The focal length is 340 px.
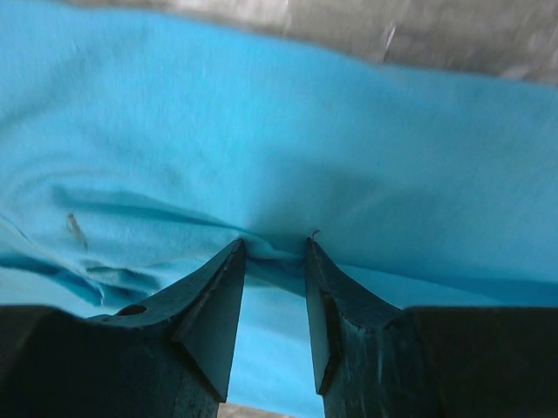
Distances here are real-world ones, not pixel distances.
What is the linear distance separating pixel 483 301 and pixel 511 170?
6.1 cm

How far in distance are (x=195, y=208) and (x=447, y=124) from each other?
0.101 m

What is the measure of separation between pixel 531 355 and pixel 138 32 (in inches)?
5.15

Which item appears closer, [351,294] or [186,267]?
[351,294]

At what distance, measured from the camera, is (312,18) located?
0.352 ft

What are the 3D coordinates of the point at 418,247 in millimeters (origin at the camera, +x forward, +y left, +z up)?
(141, -54, -17)

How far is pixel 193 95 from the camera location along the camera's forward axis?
0.400 feet

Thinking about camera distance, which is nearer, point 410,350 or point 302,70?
point 410,350

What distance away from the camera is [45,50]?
0.117m

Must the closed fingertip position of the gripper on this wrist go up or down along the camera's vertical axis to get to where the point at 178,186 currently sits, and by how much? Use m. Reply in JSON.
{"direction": "up", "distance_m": 0.027}

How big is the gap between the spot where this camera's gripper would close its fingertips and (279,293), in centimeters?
2.8

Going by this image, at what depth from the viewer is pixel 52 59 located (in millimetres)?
118

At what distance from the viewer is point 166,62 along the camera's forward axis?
0.118m

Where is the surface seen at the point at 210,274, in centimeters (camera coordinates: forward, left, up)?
(10.4, 2.3, -2.0)

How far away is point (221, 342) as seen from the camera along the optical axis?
0.103 m

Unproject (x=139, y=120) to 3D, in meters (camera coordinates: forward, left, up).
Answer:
(0.128, 0.055, 0.032)

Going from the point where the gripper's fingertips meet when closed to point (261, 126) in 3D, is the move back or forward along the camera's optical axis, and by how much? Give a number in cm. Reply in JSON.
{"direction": "back", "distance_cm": 2.5}

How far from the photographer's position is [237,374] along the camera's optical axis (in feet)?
0.663

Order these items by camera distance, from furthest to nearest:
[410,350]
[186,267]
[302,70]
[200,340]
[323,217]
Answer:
[186,267] → [323,217] → [302,70] → [200,340] → [410,350]

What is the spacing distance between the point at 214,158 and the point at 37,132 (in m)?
0.072

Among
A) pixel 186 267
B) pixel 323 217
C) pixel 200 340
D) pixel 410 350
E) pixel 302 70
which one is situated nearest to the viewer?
pixel 410 350

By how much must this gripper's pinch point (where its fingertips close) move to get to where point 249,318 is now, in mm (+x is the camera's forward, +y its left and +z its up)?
(28, 13, -39)

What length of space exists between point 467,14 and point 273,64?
61 millimetres

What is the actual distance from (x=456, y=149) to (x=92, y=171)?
5.52 inches

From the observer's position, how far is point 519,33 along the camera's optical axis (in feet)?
0.335

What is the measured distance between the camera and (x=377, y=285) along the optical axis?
152 mm
